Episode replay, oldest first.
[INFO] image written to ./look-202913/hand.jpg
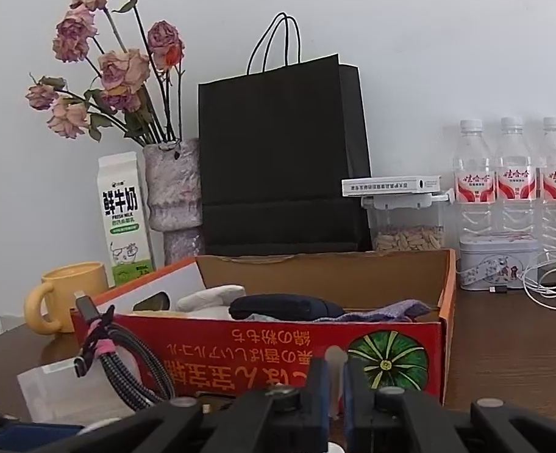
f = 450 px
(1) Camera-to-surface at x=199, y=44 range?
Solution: 82.5 cm
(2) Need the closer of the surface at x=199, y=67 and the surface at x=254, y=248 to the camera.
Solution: The surface at x=254, y=248
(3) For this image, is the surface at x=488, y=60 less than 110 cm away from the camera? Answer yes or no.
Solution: Yes
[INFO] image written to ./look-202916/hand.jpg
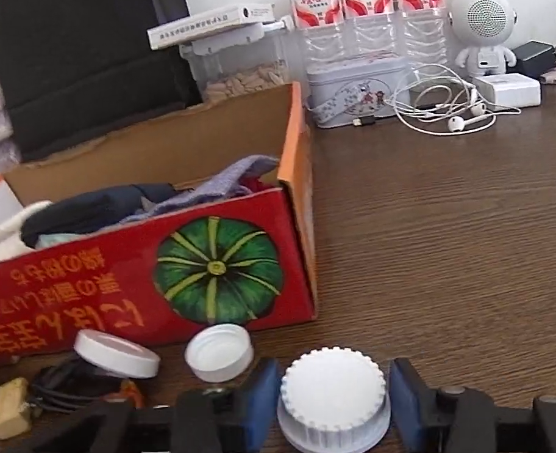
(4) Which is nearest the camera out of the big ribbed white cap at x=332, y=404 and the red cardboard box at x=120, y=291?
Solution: The big ribbed white cap
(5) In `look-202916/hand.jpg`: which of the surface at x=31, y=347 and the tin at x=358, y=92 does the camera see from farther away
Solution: The tin at x=358, y=92
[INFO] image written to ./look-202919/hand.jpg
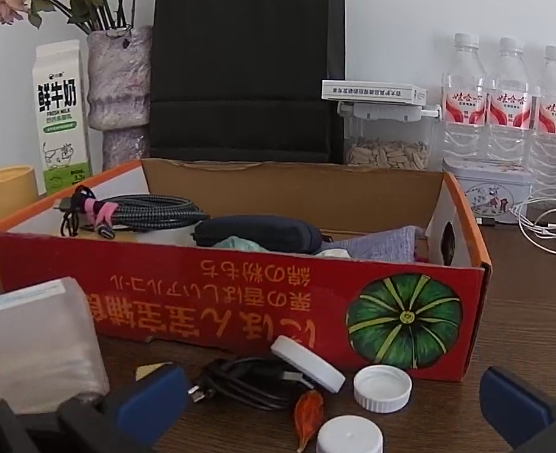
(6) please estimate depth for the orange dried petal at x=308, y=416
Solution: 19.9 cm
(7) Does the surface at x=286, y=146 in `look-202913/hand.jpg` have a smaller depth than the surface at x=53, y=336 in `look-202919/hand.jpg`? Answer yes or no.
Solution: No
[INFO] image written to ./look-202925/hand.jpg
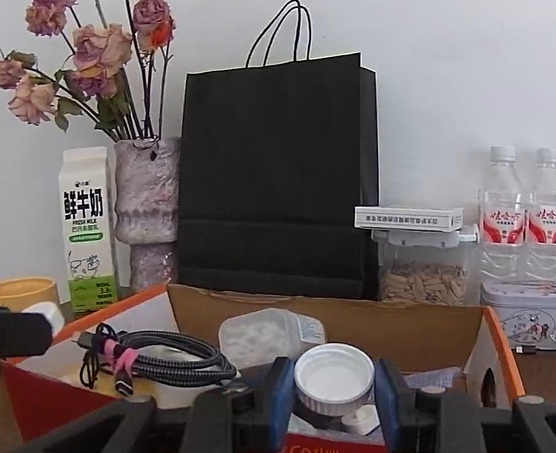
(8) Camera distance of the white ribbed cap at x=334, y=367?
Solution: 13.1 cm
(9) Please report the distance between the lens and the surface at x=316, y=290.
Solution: 54.3 cm
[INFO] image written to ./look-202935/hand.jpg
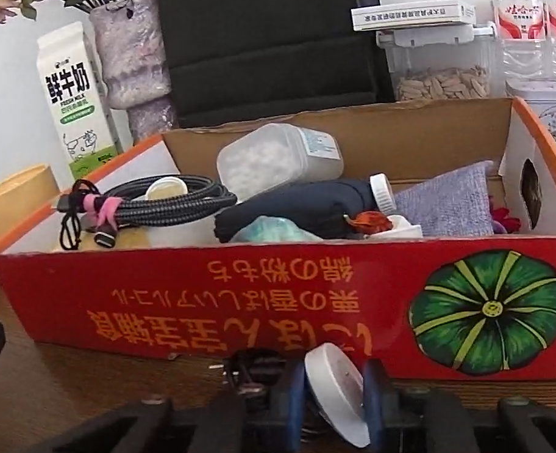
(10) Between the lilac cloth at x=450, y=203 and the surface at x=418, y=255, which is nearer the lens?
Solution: The surface at x=418, y=255
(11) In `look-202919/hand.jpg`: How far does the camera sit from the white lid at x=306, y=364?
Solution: 20.6 cm
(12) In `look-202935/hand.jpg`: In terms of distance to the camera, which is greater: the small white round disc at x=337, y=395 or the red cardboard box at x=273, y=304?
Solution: The red cardboard box
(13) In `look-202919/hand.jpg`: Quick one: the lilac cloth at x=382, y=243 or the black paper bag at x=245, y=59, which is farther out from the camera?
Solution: The black paper bag
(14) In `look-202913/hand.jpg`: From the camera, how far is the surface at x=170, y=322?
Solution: 33.9 cm
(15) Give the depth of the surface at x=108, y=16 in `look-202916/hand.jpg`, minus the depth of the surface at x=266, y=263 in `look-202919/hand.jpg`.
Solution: 23.2 cm
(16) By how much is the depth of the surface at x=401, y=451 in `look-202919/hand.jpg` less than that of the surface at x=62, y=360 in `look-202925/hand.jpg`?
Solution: 13.3 cm
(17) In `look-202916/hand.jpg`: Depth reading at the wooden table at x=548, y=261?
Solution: 20.5 cm
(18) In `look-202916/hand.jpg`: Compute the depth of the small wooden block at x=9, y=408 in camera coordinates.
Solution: 19.2 cm
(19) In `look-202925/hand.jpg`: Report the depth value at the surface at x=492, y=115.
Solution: 54.8 cm
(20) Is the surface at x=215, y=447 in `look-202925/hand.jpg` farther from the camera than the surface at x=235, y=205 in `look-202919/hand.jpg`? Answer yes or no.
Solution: No
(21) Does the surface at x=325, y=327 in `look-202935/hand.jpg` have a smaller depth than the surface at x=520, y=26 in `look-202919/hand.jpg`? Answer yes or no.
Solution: Yes
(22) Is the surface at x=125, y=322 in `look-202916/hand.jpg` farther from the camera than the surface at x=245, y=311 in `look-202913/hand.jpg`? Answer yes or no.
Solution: No
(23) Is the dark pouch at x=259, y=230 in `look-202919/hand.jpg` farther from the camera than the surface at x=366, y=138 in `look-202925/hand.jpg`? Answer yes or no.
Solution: No
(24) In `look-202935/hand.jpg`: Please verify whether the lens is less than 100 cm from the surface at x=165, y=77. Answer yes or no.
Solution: Yes
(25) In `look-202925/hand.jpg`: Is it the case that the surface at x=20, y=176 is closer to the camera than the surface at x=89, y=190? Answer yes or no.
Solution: No
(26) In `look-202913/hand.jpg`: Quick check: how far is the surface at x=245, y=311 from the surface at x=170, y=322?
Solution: 6.5 cm
